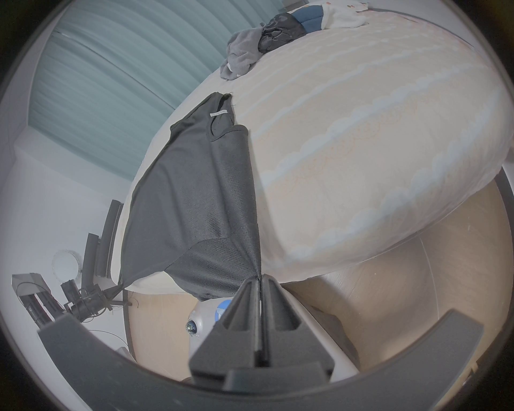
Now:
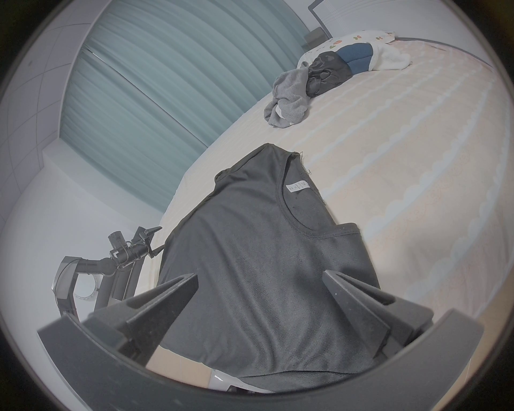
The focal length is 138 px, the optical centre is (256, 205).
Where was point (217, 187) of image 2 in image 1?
[172, 134]
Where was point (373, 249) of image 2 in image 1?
[257, 141]
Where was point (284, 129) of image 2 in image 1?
[232, 80]
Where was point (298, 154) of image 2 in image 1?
[230, 95]
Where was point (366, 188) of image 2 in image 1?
[266, 106]
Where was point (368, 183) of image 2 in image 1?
[268, 102]
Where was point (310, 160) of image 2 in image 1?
[238, 98]
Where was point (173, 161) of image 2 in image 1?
[142, 127]
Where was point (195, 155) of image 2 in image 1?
[163, 119]
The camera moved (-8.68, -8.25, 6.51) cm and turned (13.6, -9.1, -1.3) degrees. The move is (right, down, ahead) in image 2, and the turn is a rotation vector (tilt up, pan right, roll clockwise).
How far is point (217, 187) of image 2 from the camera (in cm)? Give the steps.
Match in image 1: (172, 134)
Lens distortion: too large to triangulate
Estimated depth ≈ 39.7 cm
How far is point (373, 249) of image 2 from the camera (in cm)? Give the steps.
Match in image 1: (257, 141)
Lens distortion: too large to triangulate
Estimated depth ≈ 10.8 cm
